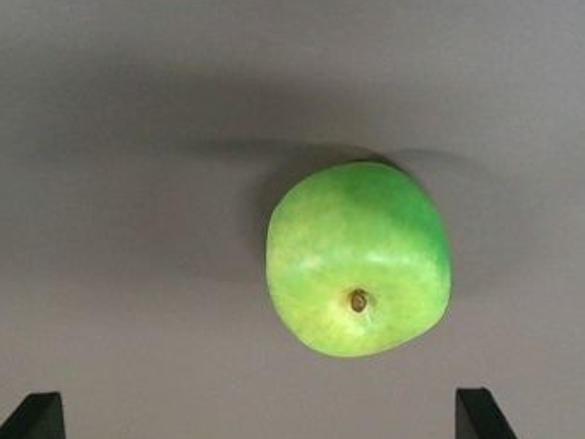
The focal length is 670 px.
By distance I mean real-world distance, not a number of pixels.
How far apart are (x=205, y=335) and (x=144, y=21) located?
178mm

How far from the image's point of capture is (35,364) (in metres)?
0.41

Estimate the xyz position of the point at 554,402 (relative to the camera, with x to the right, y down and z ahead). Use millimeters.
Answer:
(146, 101, 375)

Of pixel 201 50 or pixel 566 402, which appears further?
pixel 566 402

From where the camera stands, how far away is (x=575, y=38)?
266 mm

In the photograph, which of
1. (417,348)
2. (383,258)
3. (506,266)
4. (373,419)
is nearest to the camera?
(383,258)

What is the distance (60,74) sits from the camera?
0.995 feet

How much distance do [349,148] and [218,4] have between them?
8.7cm

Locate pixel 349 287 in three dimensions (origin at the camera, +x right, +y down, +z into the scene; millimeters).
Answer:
(23, 27, 270)

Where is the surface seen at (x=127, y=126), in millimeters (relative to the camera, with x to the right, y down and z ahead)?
(-78, -45, 314)

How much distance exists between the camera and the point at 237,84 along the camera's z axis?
296 mm

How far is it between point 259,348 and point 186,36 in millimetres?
181

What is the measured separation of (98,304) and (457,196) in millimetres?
205

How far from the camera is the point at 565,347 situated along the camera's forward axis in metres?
0.35

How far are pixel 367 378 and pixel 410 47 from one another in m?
0.19

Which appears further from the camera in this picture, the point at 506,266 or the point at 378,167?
the point at 506,266

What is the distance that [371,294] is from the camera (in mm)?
274

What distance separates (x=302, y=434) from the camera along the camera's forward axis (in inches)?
16.28

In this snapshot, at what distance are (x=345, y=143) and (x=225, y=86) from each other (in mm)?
61

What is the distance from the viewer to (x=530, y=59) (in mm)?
273

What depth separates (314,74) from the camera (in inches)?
11.36

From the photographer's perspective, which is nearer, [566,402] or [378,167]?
[378,167]

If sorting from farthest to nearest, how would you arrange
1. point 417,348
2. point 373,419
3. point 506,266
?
1. point 373,419
2. point 417,348
3. point 506,266
